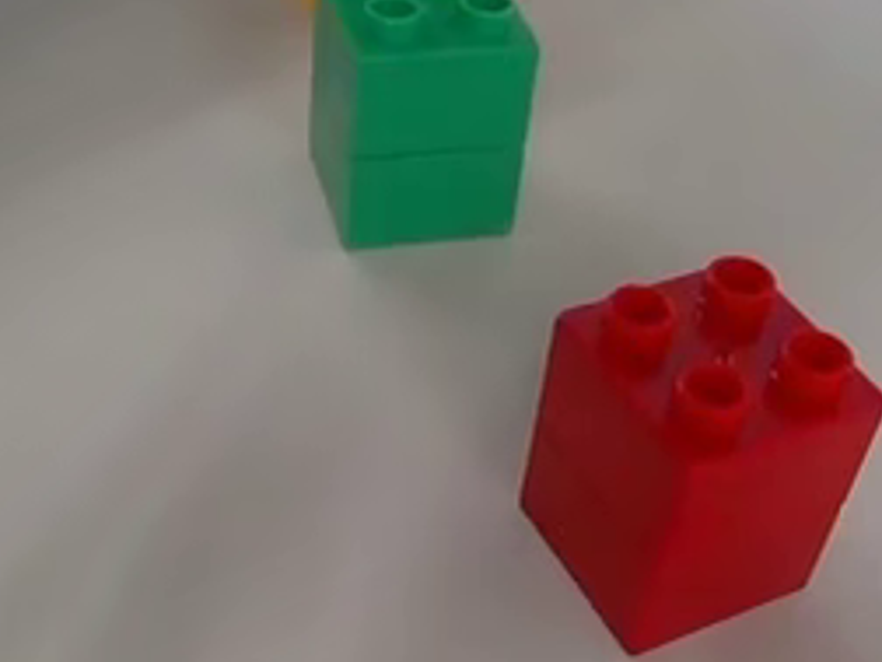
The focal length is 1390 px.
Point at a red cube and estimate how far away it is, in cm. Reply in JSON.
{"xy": [708, 457], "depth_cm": 16.9}
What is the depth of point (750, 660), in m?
0.193
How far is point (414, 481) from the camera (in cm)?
21.3
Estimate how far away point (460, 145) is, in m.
0.236
